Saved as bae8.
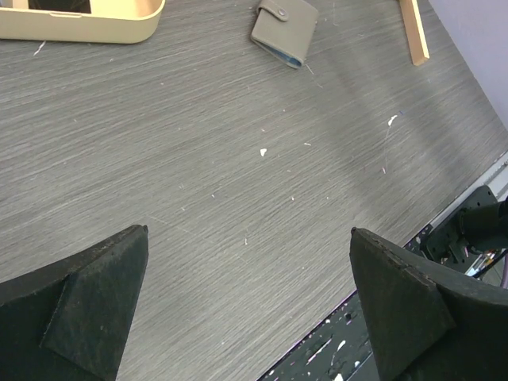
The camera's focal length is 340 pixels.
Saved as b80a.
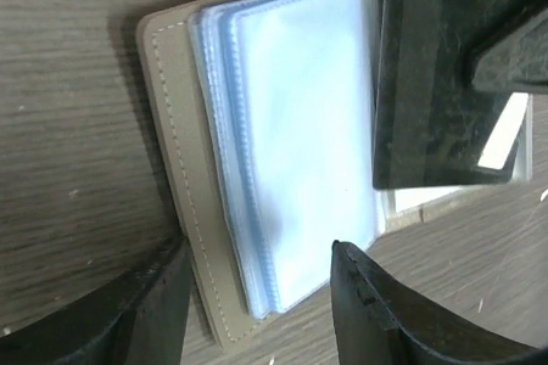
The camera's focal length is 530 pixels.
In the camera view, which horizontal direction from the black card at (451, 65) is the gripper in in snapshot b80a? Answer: Left
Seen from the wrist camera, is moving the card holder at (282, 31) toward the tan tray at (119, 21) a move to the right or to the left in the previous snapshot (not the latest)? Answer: Left
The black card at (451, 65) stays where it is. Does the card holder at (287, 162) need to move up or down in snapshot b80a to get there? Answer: Up
